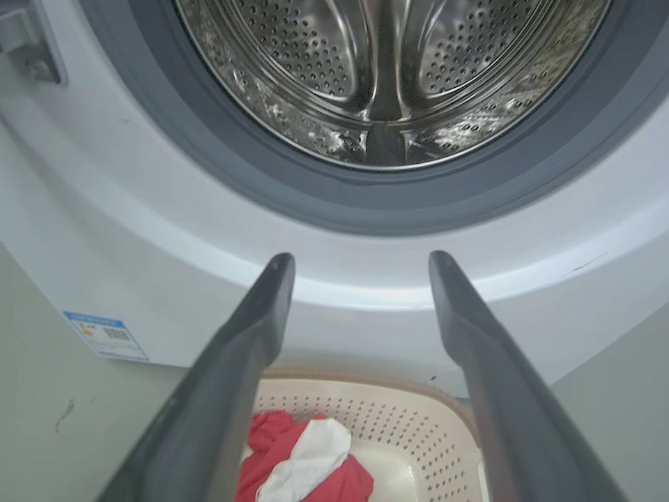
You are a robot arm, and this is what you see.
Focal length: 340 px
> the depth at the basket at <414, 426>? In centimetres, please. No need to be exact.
40cm
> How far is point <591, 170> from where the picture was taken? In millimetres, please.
219mm
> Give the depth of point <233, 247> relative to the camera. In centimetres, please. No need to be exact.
32cm
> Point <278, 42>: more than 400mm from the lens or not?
Yes
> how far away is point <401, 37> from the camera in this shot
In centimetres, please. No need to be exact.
51cm
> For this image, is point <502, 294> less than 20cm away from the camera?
No
